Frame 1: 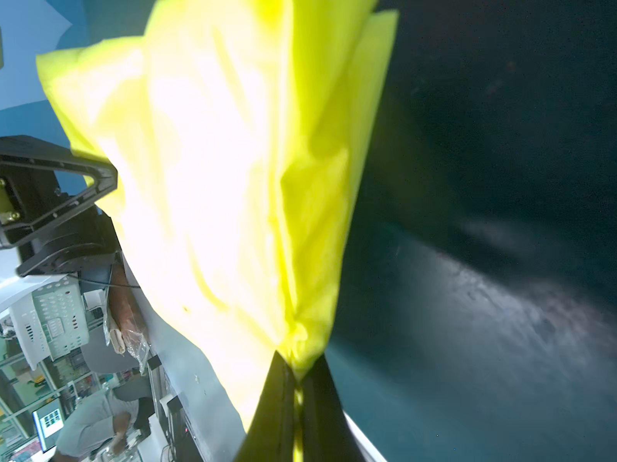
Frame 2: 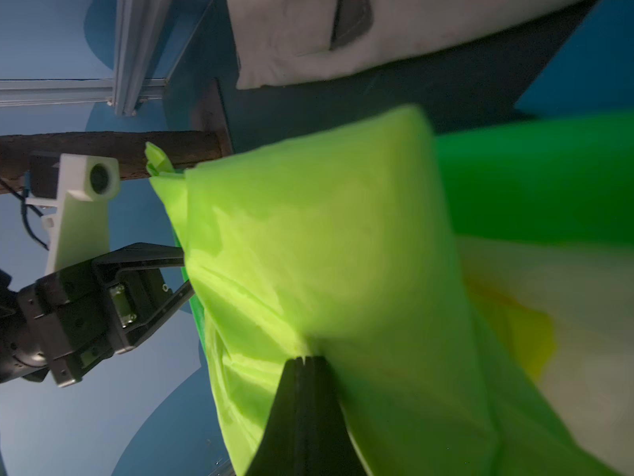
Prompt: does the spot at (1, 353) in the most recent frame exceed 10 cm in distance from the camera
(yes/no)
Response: yes

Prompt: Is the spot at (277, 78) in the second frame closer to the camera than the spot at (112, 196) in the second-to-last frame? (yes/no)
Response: no

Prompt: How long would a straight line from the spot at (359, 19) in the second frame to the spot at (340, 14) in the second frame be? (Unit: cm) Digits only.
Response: 1.5

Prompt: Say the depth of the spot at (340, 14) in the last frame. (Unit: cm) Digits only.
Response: 15.1

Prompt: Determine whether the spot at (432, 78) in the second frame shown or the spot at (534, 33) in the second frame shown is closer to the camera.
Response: spot at (534, 33) in the second frame shown

